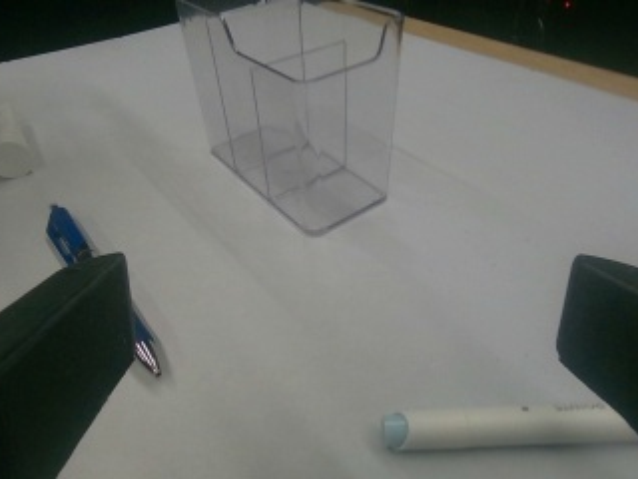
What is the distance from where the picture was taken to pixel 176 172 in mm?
291

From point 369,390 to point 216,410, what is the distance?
6.0cm

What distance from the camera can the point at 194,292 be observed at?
21.1cm

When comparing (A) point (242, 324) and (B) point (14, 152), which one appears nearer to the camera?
(A) point (242, 324)

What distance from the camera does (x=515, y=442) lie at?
14.9 centimetres

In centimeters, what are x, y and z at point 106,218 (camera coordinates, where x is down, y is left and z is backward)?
(-1.3, 12.9, -25.6)

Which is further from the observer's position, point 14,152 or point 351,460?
point 14,152

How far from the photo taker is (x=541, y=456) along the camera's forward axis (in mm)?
151

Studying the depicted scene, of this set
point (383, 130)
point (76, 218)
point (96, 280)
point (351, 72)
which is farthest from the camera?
point (76, 218)

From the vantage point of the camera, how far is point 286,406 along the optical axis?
166mm

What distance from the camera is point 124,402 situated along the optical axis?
0.168 meters

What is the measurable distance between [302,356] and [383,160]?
11.7cm

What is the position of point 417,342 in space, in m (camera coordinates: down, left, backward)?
(0.044, -0.042, -0.187)

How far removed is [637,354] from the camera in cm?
7.5

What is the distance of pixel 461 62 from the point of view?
0.415 metres

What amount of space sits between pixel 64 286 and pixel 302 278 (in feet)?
0.510

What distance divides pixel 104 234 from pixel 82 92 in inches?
9.15

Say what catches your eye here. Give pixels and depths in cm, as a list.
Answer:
- white marker (503, 426): 14.8 cm
- blue pen (68, 240): 22.9 cm
- small white cylinder (12, 144): 28.2 cm
